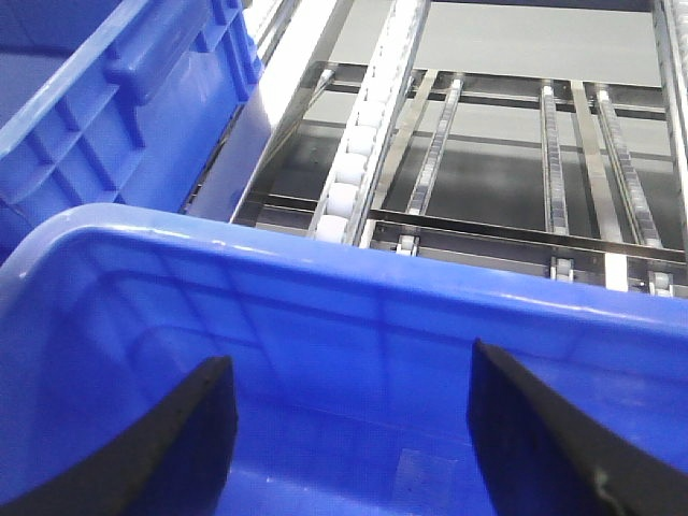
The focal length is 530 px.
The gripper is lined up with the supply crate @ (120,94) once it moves 14 centimeters to the left and 4 centimeters up.
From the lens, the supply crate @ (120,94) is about 33 centimeters away.
